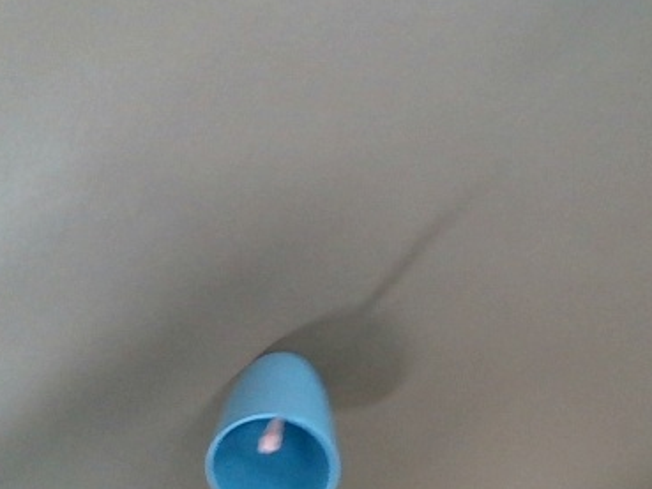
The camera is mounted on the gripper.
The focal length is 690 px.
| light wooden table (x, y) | No light wooden table in view |
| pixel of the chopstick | 271,436 |
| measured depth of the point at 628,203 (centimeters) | 46.1 |
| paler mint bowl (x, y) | Not visible |
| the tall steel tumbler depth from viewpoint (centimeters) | No tall steel tumbler in view |
